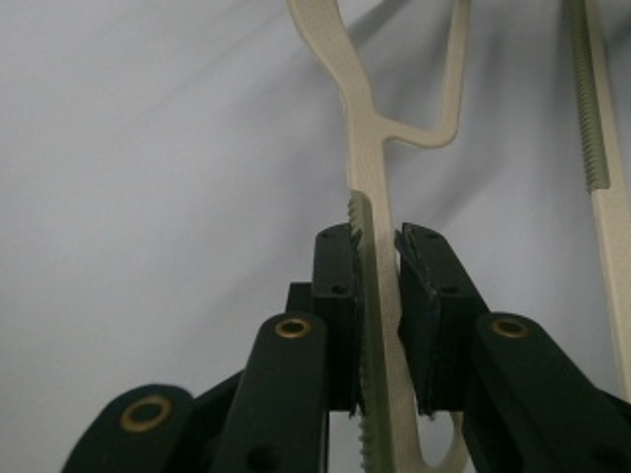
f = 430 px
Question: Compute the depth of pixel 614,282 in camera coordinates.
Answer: Around 4.8 in.

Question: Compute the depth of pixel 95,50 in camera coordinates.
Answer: Around 9.9 in.

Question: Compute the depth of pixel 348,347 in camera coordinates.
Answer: Around 3.0 in.

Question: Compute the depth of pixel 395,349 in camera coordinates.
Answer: Around 3.5 in.

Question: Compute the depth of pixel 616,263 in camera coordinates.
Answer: Around 5.0 in.

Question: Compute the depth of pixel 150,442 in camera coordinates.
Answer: Around 2.0 in.

